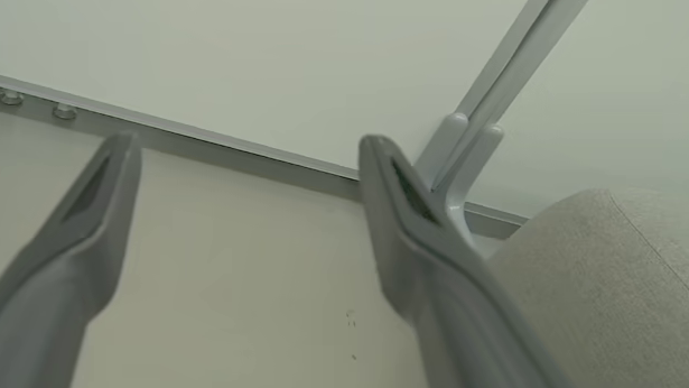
[INFO] estimated depth of the spot at 146,280: 68.5 cm
[INFO] d(the spot at 296,122, the spot at 150,86): 23.4 cm
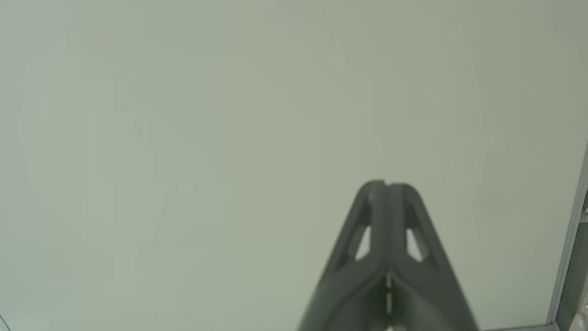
[INFO] estimated depth of the spot at 481,70: 74.6 cm
[INFO] d(the spot at 190,212, the spot at 200,218): 2.1 cm
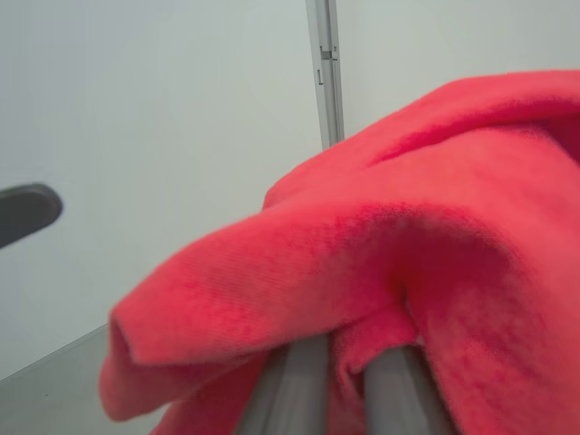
[INFO] estimated depth of the spot at 44,368: 68.0 cm
[INFO] d(the spot at 44,368, the spot at 73,340): 6.4 cm
